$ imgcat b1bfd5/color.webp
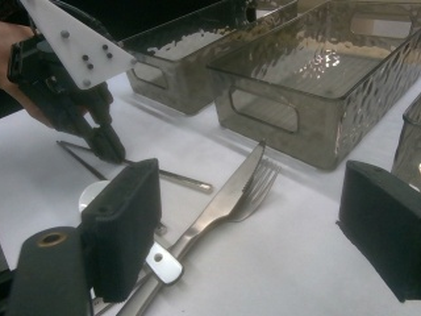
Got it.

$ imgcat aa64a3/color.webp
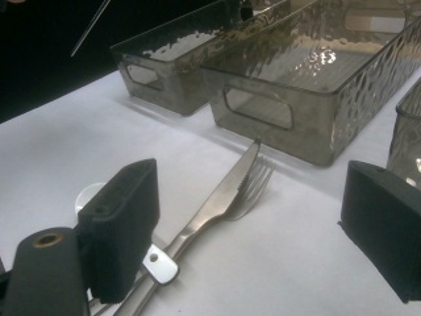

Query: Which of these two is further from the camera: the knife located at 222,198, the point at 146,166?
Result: The knife located at 222,198
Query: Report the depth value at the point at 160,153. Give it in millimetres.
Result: 330 millimetres
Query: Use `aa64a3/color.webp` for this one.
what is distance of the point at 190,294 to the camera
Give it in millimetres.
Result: 195 millimetres
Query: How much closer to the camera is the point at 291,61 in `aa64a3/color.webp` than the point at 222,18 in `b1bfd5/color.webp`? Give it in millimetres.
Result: 132 millimetres
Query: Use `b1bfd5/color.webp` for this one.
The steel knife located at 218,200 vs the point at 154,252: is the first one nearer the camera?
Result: No
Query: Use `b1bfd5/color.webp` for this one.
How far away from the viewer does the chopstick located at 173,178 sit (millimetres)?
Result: 293 millimetres
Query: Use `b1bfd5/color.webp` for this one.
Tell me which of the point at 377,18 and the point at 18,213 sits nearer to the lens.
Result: The point at 18,213
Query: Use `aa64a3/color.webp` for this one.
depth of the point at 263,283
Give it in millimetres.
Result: 189 millimetres
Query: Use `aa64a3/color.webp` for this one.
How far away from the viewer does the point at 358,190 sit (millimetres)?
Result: 86 millimetres
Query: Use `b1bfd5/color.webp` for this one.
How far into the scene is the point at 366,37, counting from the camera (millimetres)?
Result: 407 millimetres
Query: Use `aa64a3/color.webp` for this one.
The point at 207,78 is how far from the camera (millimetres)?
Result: 303 millimetres
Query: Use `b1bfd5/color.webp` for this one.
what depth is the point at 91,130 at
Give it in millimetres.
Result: 300 millimetres
